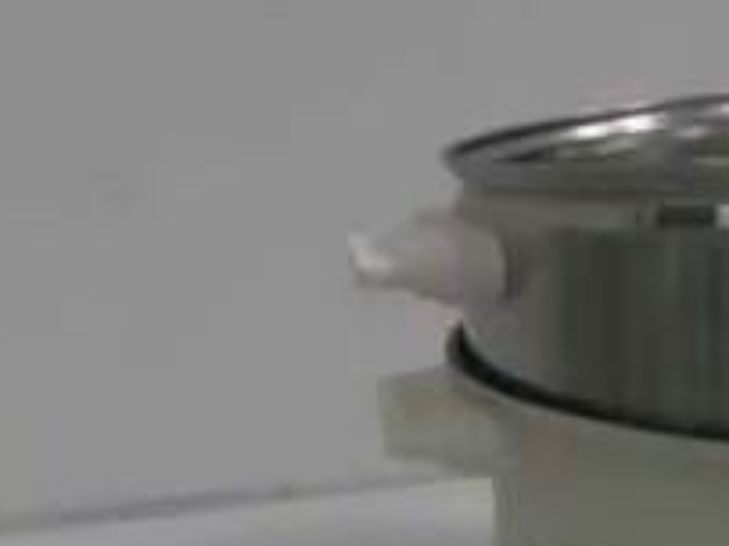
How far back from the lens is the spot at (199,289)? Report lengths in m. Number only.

0.708

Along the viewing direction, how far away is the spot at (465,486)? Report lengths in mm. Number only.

741

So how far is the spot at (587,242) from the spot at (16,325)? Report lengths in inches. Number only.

17.0

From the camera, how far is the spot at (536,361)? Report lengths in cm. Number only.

38.4

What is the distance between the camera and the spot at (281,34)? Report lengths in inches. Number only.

27.2

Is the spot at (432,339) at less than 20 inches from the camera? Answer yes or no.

no

